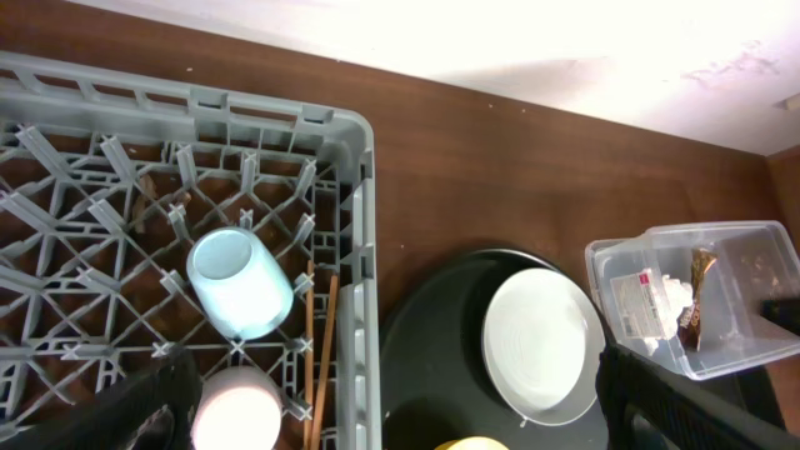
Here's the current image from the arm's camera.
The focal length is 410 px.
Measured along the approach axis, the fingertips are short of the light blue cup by 184mm.
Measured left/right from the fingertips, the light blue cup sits 121mm to the left.
